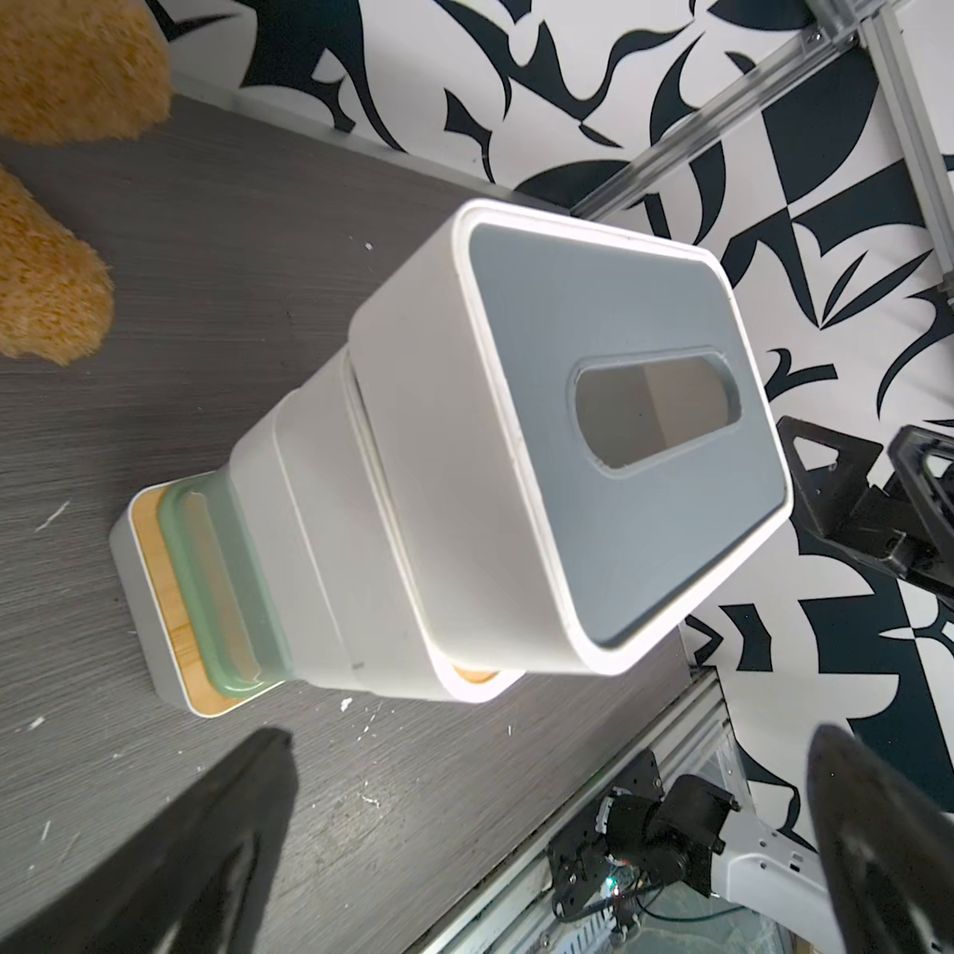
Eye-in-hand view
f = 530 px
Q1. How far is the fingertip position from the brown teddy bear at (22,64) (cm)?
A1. approximately 41.6 centimetres

